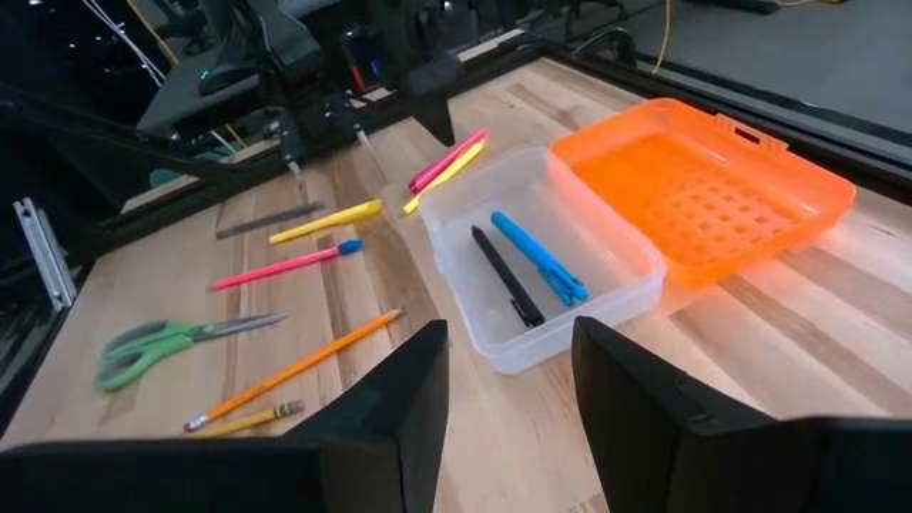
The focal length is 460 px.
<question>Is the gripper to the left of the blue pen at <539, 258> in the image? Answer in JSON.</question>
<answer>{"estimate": true}</answer>
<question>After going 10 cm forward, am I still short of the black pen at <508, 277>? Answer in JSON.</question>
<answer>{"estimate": true}</answer>
